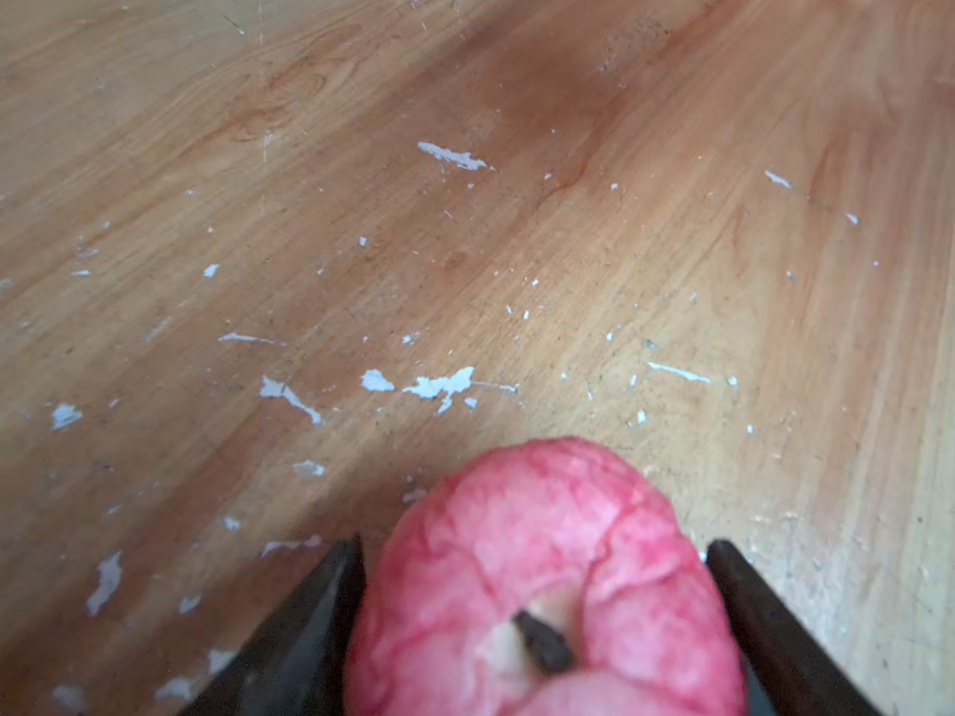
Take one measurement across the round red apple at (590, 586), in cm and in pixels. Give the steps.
Actual size ≈ 5.0 cm
Opposite edges: (368, 586), (714, 586)
Size in the image = 714 − 368 = 346 px
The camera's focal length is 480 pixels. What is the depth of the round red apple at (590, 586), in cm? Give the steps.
Distance = focal length × actual size ÷ size in the image = 480 × 5.0 ÷ 346 = 6.9 cm
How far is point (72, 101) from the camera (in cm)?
17.8
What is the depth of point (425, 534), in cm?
6.6
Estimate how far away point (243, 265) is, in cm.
15.4
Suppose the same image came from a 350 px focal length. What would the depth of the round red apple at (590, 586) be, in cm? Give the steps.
Distance = focal length × actual size ÷ size in the image = 350 × 5.0 ÷ 346 = 5.1 cm
